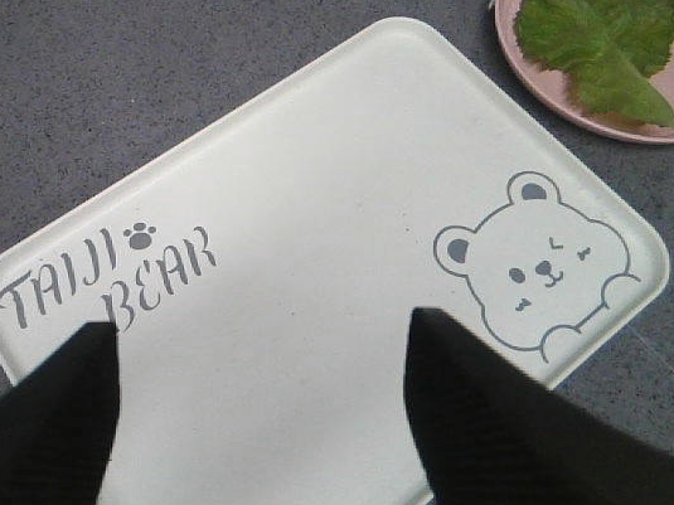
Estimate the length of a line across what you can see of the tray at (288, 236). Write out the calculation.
True span ≈ 23.7 cm
Endpoints: (217, 121), (408, 430)
Span in pixels = √((408 - 217)² + (430 - 121)²) = 363 px
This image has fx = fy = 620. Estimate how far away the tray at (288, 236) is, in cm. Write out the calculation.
Distance = focal length × true span / span in pixels = 620 × 23.7 / 363 = 40.5 cm
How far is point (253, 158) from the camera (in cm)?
43.9
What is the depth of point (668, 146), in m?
0.452
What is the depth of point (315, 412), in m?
0.367
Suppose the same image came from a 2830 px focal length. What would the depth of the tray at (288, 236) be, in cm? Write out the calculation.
Distance = focal length × true span / span in pixels = 2830 × 23.7 / 363 = 184.8 cm
